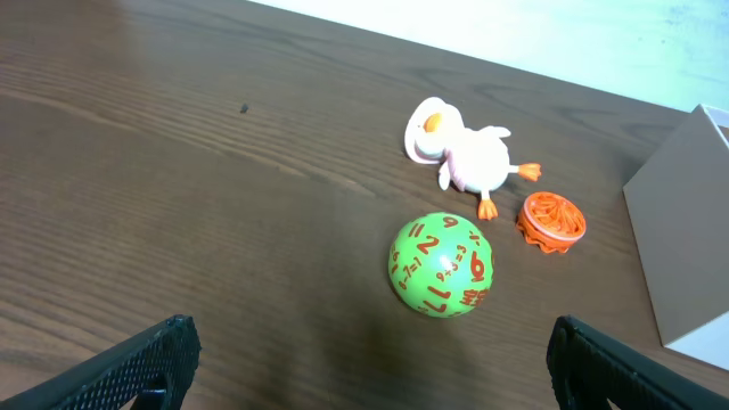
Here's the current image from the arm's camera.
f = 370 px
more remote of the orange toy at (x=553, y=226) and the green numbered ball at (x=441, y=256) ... orange toy
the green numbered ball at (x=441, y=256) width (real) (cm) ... 6.1
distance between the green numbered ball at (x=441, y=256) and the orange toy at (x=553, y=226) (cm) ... 13.8
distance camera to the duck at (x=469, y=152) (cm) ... 32.2
